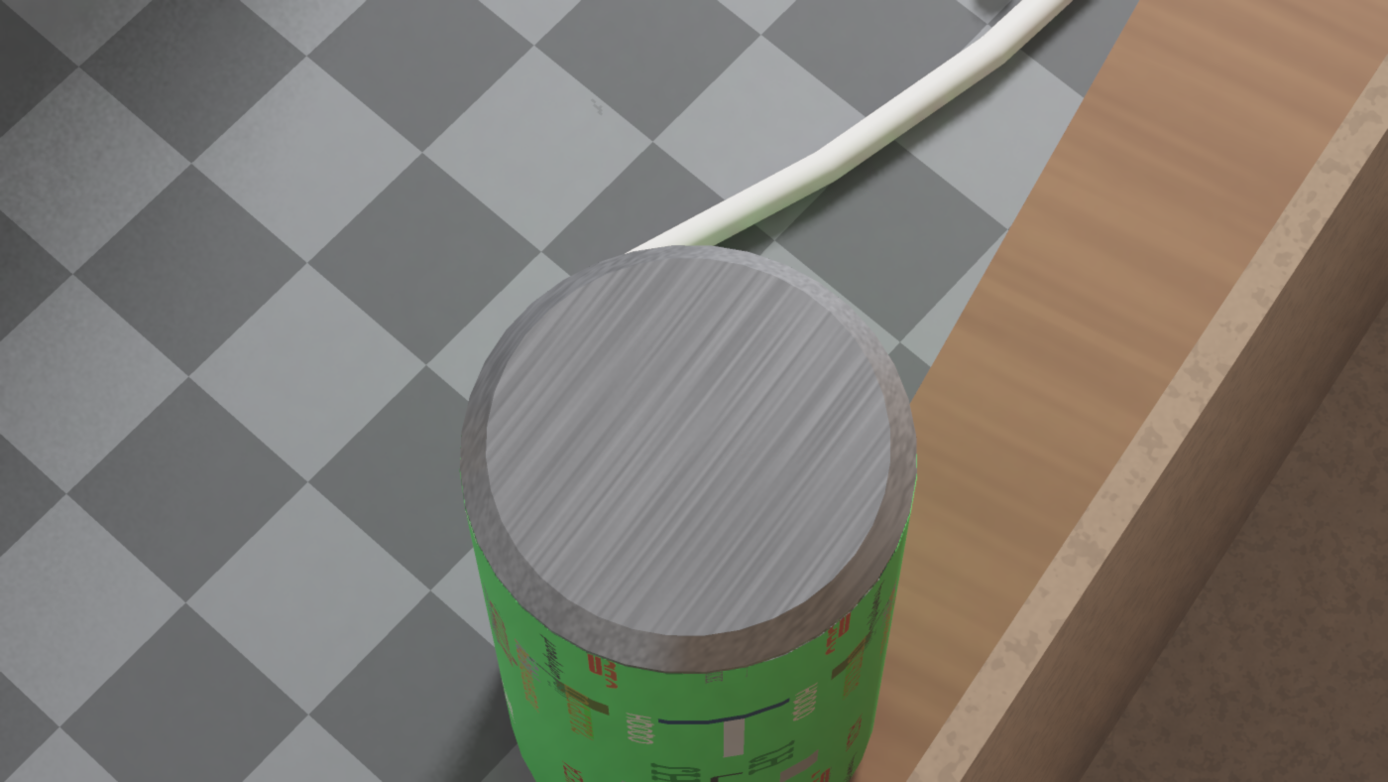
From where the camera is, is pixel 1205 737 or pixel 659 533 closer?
pixel 659 533

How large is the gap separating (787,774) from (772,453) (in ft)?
0.255

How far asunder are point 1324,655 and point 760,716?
14.0cm

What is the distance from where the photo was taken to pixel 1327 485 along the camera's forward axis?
22.19 inches

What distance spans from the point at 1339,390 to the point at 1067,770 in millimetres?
118

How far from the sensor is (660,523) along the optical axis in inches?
17.13

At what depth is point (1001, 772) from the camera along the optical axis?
0.366 metres

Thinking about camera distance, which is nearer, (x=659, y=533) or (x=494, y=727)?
(x=659, y=533)

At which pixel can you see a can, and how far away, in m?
(689, 520), 0.435 m

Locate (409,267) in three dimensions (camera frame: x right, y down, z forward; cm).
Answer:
(-5.4, -2.3, 58.5)

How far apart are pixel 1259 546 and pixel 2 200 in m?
0.246

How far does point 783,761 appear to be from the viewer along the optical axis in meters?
0.487

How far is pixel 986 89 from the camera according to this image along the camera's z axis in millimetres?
599

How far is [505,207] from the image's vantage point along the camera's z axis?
59.0 centimetres

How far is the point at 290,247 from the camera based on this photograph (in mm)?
587

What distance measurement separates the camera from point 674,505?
436mm

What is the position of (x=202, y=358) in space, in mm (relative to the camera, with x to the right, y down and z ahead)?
(-92, -6, 578)

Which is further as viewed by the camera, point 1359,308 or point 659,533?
point 1359,308
